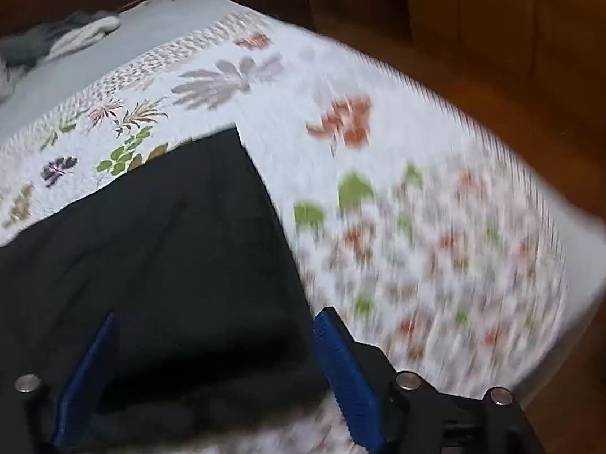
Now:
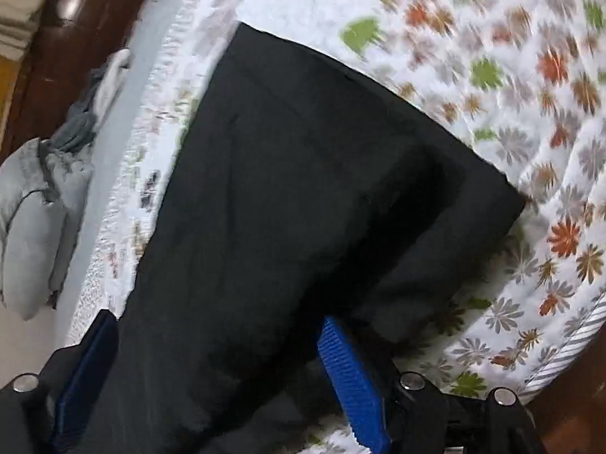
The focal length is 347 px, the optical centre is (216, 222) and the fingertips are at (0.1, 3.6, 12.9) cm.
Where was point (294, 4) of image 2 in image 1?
[281, 144]
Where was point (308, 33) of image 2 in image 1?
[275, 180]
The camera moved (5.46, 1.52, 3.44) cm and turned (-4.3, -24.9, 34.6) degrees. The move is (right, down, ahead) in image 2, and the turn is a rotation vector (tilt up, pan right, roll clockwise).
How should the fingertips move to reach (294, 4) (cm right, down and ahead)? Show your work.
Same point in image 1: (281, 144)
Lens distortion: too large to triangulate
Depth by eye ≈ 21.3 cm
Right of the camera ≈ 5.7 cm
Down from the camera ≈ -15.9 cm
From the fingertips = (right, down, depth) − fingertips = (5.7, -15.9, 21.3) − (0.1, 3.6, 12.9) = (5.6, -19.5, 8.4) cm
Would closing now pinch that exact spot? no
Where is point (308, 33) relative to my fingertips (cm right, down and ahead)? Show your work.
Same point in image 1: (275, 180)
Lens distortion: too large to triangulate
Depth by eye ≈ 18.7 cm
Right of the camera ≈ 5.8 cm
Down from the camera ≈ -11.8 cm
From the fingertips = (right, down, depth) − fingertips = (5.8, -11.8, 18.7) − (0.1, 3.6, 12.9) = (5.7, -15.4, 5.8) cm
Would closing now pinch that exact spot? no
